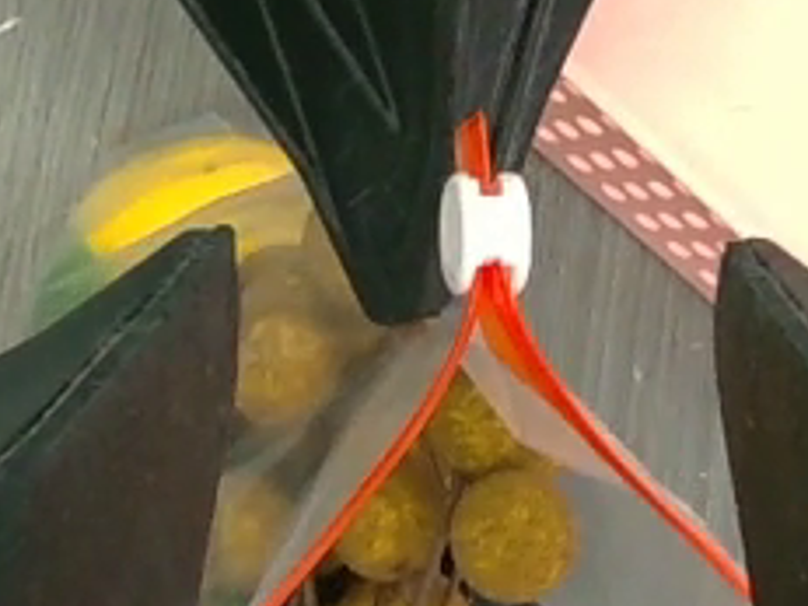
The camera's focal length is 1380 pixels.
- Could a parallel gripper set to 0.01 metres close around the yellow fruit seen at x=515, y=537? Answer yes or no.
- No.
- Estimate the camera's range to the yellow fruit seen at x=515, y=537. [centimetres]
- 22.6 centimetres, roughly.
